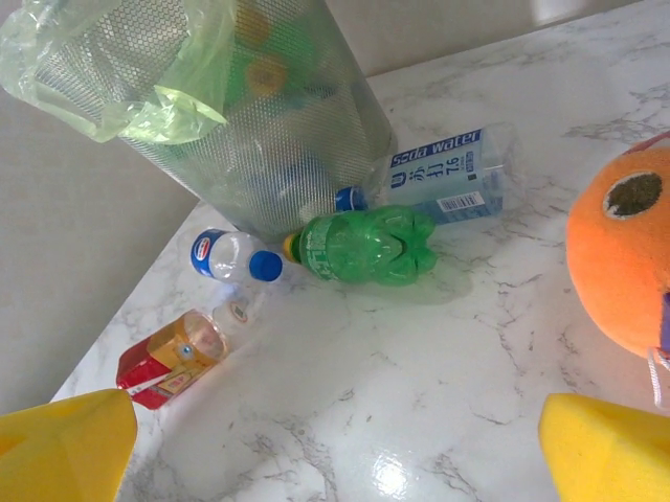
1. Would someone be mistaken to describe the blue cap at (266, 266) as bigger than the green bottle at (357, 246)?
Yes.
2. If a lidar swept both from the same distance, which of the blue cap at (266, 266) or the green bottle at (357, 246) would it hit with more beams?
The green bottle.
